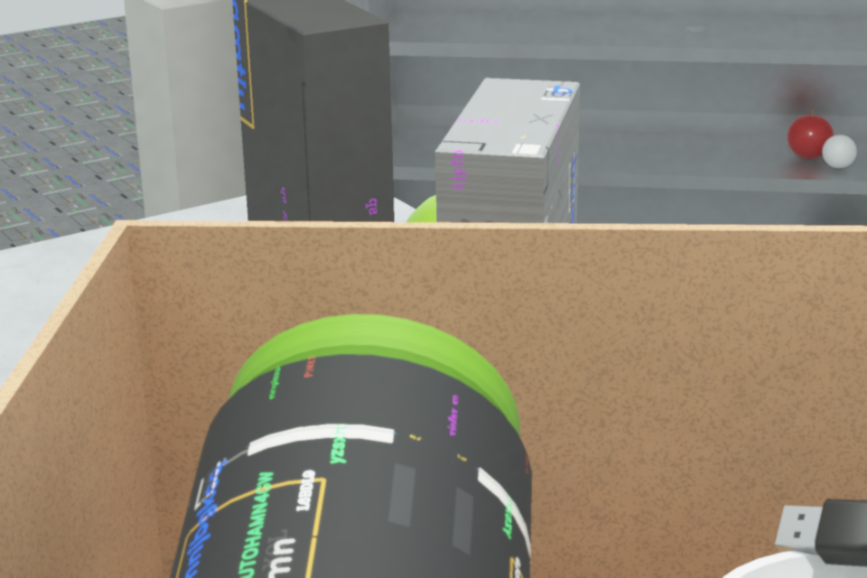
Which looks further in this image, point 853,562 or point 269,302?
point 269,302

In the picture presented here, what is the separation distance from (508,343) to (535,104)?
5.15 inches

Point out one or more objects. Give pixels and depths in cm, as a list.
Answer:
- plug (826, 531): 40.4 cm

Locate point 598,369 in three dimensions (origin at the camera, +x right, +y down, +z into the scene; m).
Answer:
(0.049, 0.024, 0.474)

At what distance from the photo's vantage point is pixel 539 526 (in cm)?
49.8

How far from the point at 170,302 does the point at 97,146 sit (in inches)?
139.44

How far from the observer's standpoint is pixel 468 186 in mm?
531

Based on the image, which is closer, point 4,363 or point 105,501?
point 105,501

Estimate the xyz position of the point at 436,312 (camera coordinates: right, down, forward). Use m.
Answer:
(0.001, 0.007, 0.470)

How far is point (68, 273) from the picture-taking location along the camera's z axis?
870 millimetres

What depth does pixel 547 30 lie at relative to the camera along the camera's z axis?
2.101m

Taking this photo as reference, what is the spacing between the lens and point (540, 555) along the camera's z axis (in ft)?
1.648

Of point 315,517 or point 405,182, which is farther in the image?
point 405,182

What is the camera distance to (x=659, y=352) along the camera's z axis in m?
0.471

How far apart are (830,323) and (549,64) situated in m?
1.798

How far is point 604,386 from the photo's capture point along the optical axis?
0.477m

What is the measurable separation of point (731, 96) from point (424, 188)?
46.4cm

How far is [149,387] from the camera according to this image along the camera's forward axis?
487 mm
